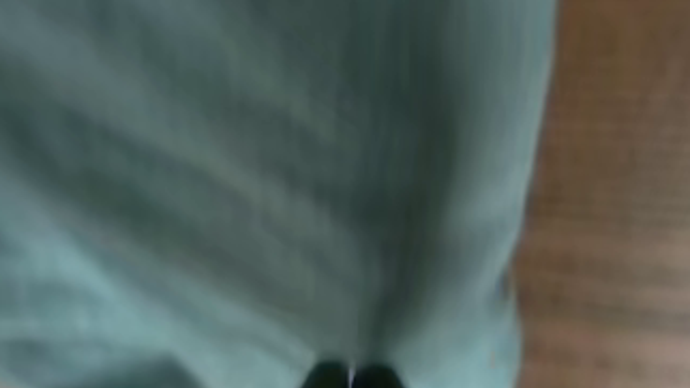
Which would the camera see as farther away: the spot at (669,76) or the spot at (260,316)?
Answer:
It's the spot at (260,316).
Compare the depth of the spot at (208,73) and the spot at (680,46); which is closer to the camera?
Answer:
Closer: the spot at (680,46)
Is it the spot at (553,228) or the spot at (223,339) that's closer to the camera?
Answer:
the spot at (553,228)
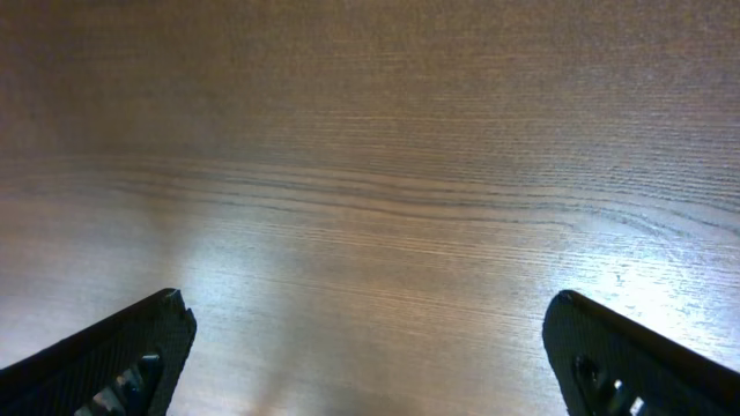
Which would the camera see as farther away: the spot at (73,136) or the spot at (553,213)?
Answer:
It's the spot at (73,136).
